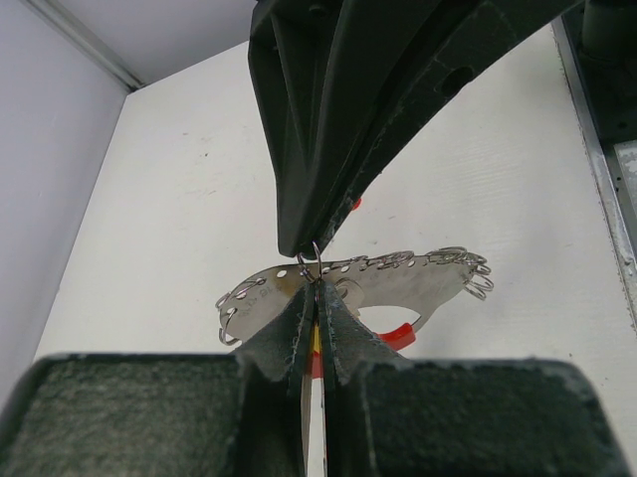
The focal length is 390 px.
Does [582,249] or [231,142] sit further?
[231,142]

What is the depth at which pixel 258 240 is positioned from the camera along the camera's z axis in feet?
1.472

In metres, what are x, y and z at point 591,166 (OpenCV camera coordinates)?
(0.224, -0.063, 0.317)

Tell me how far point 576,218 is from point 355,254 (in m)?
0.187

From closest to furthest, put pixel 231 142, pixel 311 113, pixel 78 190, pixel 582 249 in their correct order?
pixel 311 113 → pixel 582 249 → pixel 231 142 → pixel 78 190

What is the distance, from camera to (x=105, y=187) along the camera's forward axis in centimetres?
65.8

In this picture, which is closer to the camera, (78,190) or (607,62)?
(607,62)

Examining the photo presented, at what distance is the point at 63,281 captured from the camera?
0.600m

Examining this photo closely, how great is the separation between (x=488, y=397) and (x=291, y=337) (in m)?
0.063

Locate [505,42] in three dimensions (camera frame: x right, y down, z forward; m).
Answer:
(0.044, -0.048, 0.092)

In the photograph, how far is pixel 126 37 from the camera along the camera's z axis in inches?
28.39

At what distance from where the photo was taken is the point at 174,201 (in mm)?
551

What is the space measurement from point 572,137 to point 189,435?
0.392 meters

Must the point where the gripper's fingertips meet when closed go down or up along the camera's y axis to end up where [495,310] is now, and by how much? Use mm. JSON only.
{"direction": "down", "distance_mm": 35}

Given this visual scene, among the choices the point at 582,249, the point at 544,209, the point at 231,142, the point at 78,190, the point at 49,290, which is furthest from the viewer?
the point at 78,190

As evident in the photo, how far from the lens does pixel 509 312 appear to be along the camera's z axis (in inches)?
11.76

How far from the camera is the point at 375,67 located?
95 mm

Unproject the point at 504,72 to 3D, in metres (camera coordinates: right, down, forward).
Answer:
(0.186, -0.172, 0.389)

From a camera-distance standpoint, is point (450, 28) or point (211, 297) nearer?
point (450, 28)

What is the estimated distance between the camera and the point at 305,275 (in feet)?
0.503

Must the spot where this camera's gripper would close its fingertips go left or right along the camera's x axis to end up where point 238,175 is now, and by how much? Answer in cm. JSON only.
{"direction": "left", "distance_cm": 10.6}

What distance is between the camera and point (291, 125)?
138mm

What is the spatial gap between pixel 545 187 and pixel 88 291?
587mm

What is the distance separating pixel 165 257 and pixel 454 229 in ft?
1.191

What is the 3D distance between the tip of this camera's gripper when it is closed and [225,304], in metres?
0.038

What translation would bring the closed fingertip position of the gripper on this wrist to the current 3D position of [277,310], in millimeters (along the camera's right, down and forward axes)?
(-17, 10, 12)

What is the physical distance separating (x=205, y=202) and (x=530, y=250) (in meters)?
0.388
